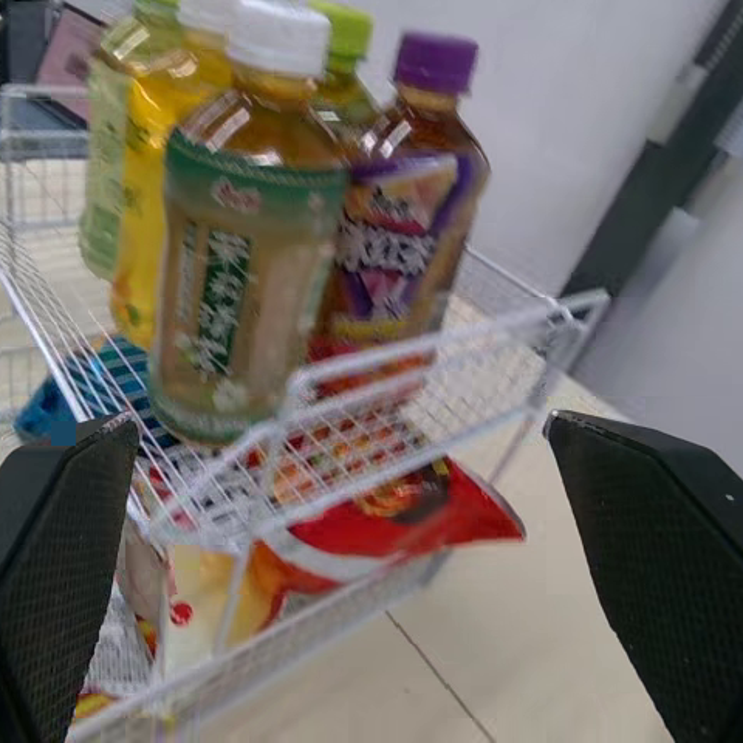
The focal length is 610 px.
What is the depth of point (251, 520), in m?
0.196
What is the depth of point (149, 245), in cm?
24.9
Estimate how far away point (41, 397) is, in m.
0.372
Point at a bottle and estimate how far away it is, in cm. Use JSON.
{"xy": [256, 174], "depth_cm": 17.3}
